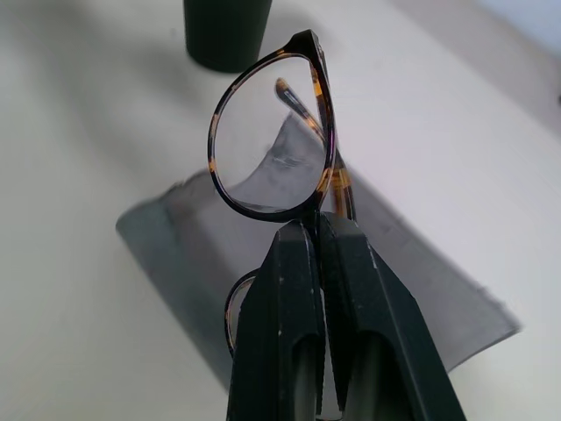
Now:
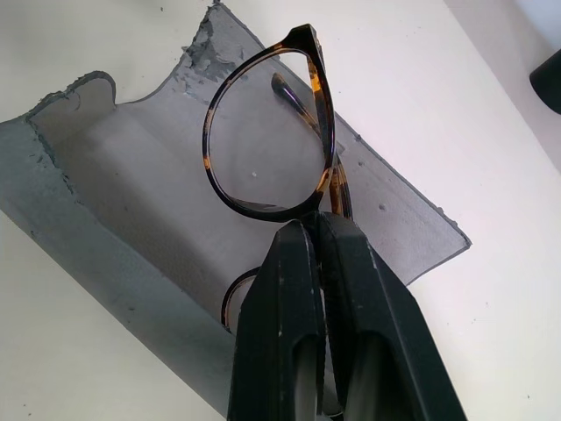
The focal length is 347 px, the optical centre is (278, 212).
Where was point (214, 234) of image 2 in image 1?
hidden
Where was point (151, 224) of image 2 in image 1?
hidden
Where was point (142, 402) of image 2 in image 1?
out of view
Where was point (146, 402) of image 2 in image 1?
out of view
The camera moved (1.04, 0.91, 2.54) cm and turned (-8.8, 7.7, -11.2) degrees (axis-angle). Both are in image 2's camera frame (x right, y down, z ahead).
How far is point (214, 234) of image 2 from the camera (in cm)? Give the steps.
In image 1: hidden, so can't triangulate
Depth ≈ 14.3 cm
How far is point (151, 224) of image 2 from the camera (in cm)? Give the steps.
In image 1: hidden, so can't triangulate
Depth ≈ 13.5 cm
